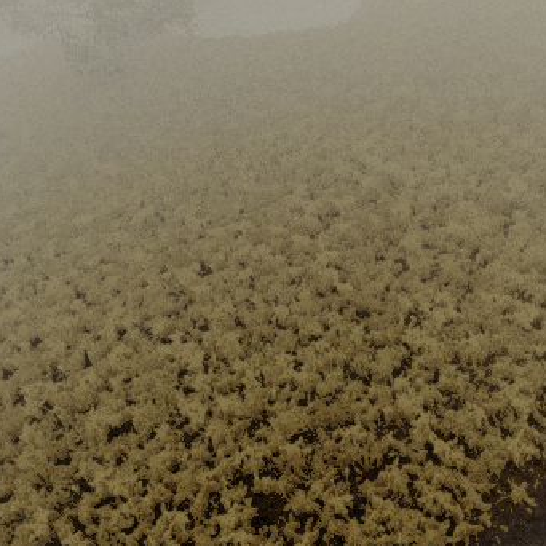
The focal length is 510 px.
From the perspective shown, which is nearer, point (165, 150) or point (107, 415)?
point (107, 415)

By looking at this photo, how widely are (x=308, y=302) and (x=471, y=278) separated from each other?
4059mm

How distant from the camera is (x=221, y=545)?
911cm

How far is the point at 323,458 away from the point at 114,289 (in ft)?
27.8

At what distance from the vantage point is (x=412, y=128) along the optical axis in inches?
839

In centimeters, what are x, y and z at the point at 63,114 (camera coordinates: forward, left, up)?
(2937, 1219, 931)

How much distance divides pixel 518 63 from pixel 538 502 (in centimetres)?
2264

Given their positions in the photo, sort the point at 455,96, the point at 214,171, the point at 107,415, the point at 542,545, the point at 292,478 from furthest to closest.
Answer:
the point at 455,96 > the point at 214,171 > the point at 107,415 > the point at 292,478 > the point at 542,545

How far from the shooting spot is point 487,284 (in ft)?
41.3

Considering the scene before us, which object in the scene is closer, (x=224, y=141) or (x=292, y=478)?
(x=292, y=478)

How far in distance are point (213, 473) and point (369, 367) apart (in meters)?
3.92

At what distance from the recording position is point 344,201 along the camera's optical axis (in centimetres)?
1645

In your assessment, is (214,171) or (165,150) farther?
(165,150)

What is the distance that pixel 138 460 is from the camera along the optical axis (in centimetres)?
1051

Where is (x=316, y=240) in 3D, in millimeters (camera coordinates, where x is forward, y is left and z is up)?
(15495, -1347, 1035)

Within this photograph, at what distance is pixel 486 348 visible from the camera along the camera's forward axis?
1119 centimetres

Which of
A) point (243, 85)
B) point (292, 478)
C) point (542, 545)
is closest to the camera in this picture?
point (542, 545)

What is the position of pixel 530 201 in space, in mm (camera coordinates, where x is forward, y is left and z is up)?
(15043, -7661, 2145)

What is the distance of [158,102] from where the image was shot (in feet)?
93.8

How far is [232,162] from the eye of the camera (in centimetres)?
2092

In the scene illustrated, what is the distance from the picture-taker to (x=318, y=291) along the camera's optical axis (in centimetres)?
1389
